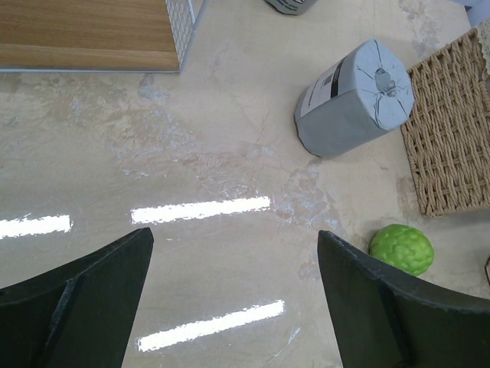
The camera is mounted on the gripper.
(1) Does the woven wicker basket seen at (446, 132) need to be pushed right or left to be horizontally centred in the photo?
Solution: Left
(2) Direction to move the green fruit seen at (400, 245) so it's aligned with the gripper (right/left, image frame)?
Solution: Left
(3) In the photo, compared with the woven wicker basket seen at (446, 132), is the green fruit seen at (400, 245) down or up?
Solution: Down
